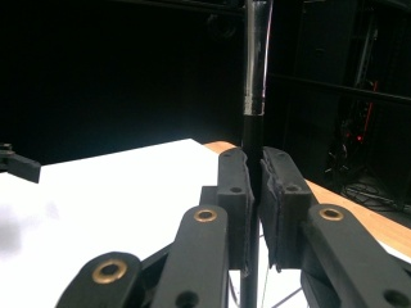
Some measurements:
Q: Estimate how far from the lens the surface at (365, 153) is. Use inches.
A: 76.3in
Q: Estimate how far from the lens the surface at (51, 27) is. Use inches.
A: 33.7in
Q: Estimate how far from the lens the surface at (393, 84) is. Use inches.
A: 63.2in
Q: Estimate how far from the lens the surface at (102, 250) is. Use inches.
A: 13.0in
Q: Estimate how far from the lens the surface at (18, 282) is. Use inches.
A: 11.3in
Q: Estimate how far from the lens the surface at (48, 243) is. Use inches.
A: 13.4in
